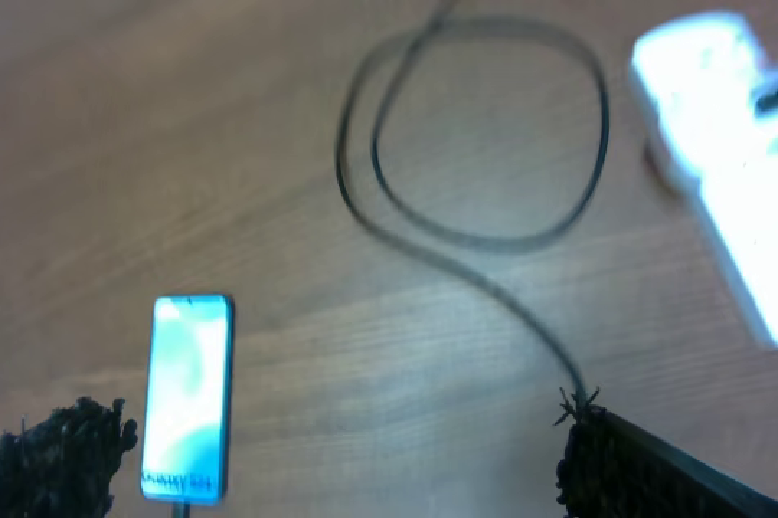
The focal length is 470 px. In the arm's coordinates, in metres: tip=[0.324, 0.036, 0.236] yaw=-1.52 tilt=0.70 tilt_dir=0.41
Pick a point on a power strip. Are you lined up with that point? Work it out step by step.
Power strip: at (731, 153)
Going straight down, the gripper lands at: (447, 380)
Error right in the picture ~ 0.162 m
Error up in the picture ~ 0.125 m
Picture right, in the arm's axes = (cos(yaw), sin(yaw)) = (cos(-1.52), sin(-1.52)) = (0.051, -0.999)
Picture up, in the arm's axes = (-sin(yaw), cos(yaw)) = (0.999, 0.051)
Move = error right * picture right + error up * picture up = 0.162 * (0.051, -0.999) + 0.125 * (0.999, 0.051) = (0.133, -0.155) m
Goal = tip + move = (0.324, 0.036) + (0.133, -0.155) = (0.457, -0.119) m
Length of the move = sqrt(0.133**2 + (-0.155)**2) = 0.204 m
Lined up (within 0.02 m)? 0.204 >= 0.02, so no
